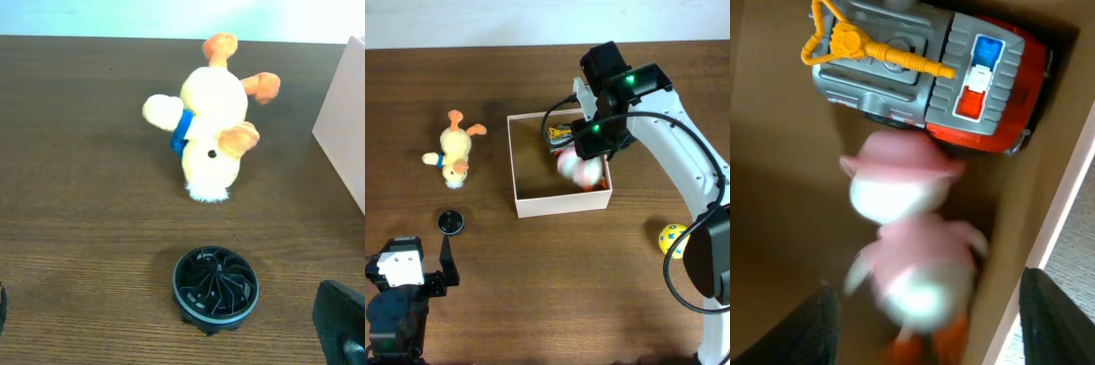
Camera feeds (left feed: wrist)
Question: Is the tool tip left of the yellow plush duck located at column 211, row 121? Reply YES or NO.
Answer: YES

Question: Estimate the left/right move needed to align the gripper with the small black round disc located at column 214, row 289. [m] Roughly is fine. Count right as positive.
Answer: 0.03

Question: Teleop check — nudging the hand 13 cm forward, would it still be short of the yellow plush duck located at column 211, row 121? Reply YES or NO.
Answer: YES

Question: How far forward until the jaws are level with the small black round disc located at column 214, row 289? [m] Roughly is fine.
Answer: 0.08

